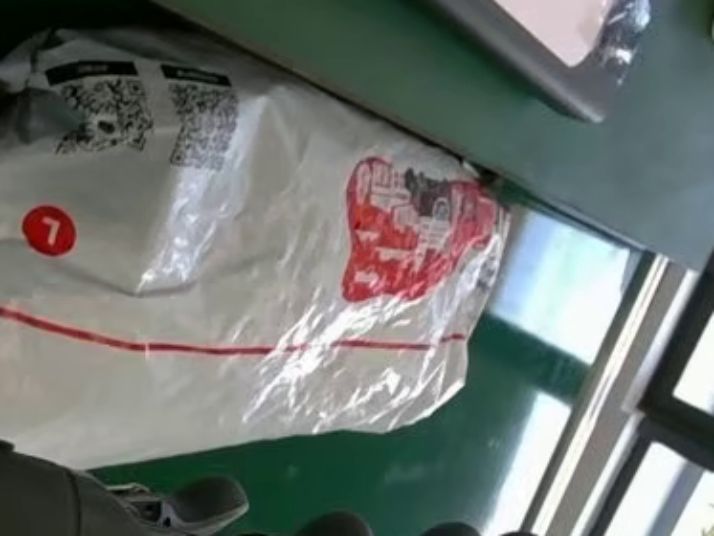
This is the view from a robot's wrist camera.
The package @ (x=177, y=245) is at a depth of 35 centimeters.
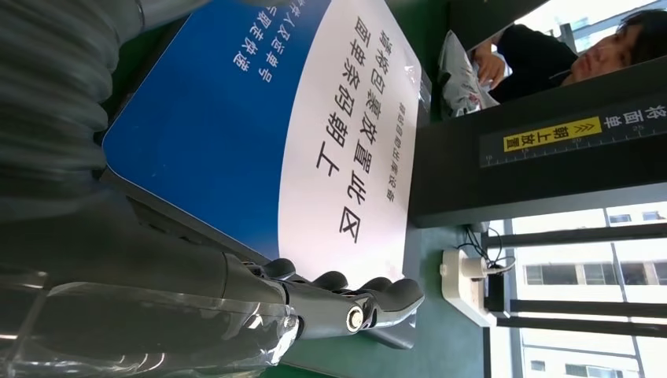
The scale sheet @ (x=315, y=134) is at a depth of 33 centimeters.
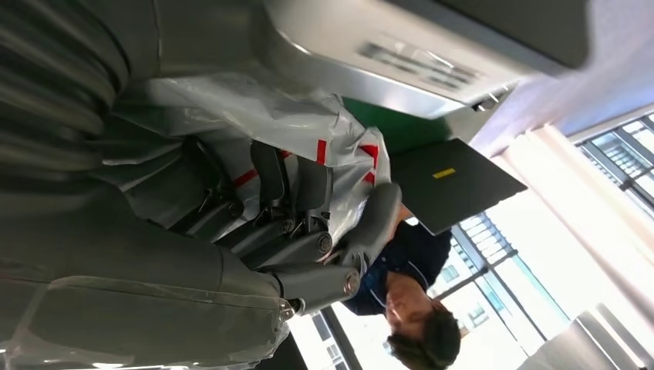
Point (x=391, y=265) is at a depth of 128 centimeters.
